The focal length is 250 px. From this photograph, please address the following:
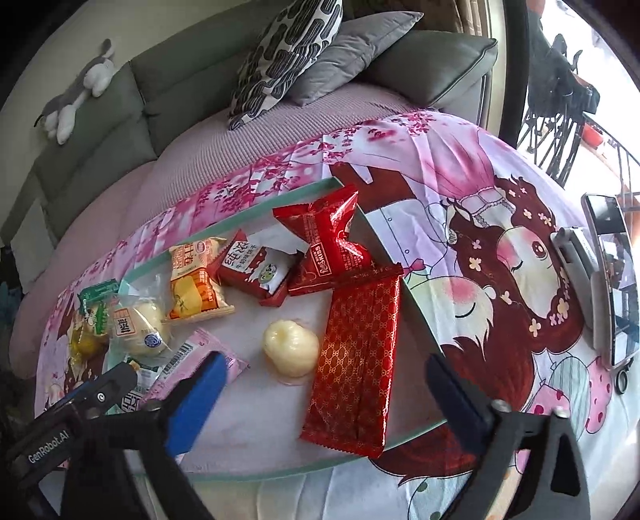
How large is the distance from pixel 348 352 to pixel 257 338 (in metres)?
0.08

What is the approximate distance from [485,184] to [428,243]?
0.13 m

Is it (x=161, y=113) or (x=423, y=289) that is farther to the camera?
(x=161, y=113)

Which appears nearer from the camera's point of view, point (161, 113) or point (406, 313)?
point (406, 313)

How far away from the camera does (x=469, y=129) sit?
11.66 inches

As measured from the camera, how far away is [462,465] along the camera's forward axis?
10.8cm

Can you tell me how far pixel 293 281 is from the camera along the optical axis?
19.2 centimetres

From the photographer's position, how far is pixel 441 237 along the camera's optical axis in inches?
8.00

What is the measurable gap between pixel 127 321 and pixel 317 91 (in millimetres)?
532

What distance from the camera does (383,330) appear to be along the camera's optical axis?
142 millimetres

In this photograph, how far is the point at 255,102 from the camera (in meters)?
0.41

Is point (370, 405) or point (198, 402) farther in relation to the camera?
point (370, 405)

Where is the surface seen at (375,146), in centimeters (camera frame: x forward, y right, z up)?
(30.6, 7.2, 19.2)

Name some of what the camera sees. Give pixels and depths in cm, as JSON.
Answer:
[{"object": "pale jelly cup", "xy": [292, 348], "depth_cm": 14.6}, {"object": "long red packet", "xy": [356, 360], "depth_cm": 14.3}]

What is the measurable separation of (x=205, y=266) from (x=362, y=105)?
438 millimetres

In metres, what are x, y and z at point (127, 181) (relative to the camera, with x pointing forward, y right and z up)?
(0.630, -0.723, 0.371)

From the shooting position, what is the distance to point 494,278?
0.17 metres

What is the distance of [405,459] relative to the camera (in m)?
0.12
